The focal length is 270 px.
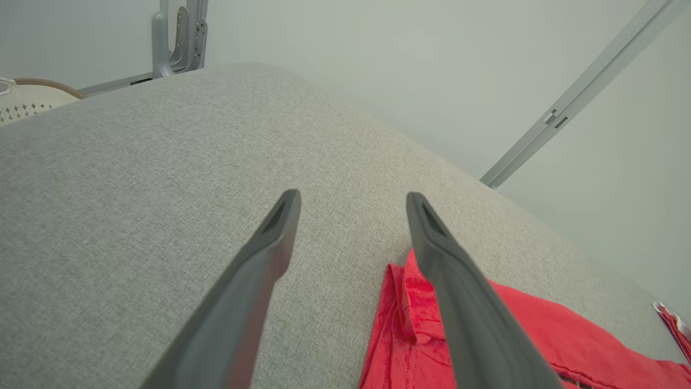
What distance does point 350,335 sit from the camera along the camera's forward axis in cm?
17.8

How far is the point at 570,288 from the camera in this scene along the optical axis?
0.315 m

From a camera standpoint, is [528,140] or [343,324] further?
[528,140]

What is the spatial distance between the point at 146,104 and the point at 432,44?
60.0 centimetres

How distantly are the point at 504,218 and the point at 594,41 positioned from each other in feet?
1.594

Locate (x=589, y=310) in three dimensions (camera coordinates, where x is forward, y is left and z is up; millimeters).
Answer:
(299, -289, -151)

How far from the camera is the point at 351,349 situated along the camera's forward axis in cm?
17.3

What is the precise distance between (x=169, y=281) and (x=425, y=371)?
173mm

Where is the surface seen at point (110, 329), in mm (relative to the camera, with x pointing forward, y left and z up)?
(135, 127, -79)

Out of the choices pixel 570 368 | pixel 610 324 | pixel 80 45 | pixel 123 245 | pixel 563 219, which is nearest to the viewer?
pixel 123 245

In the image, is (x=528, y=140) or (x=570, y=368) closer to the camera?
(x=570, y=368)

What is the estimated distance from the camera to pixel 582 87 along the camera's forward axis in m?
0.583

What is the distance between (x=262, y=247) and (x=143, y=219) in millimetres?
155

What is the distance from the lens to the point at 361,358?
17.2cm

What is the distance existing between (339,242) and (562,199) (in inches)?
31.78

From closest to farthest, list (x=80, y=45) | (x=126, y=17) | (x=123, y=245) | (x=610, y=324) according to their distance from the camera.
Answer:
1. (x=123, y=245)
2. (x=610, y=324)
3. (x=80, y=45)
4. (x=126, y=17)

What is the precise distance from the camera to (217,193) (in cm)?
21.1

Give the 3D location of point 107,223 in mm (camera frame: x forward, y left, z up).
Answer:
(167, 157, -26)

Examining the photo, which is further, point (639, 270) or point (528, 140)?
point (639, 270)

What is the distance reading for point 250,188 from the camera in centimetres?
22.7

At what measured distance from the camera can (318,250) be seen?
211 mm

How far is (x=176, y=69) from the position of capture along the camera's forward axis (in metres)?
0.802
